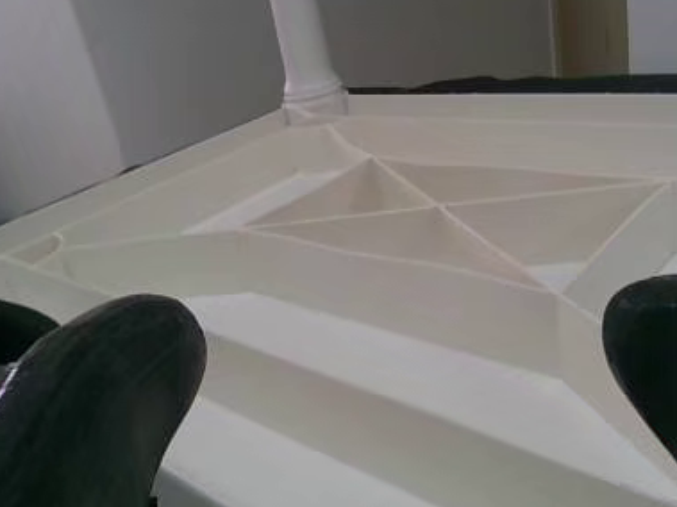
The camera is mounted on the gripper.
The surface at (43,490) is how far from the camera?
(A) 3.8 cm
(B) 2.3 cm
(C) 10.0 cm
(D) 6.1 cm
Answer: D
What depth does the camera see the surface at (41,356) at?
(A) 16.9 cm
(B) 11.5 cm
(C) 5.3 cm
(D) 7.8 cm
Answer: D
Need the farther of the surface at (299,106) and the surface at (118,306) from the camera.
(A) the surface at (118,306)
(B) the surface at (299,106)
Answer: B
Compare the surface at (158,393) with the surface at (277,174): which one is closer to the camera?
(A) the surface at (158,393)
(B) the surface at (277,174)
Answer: A
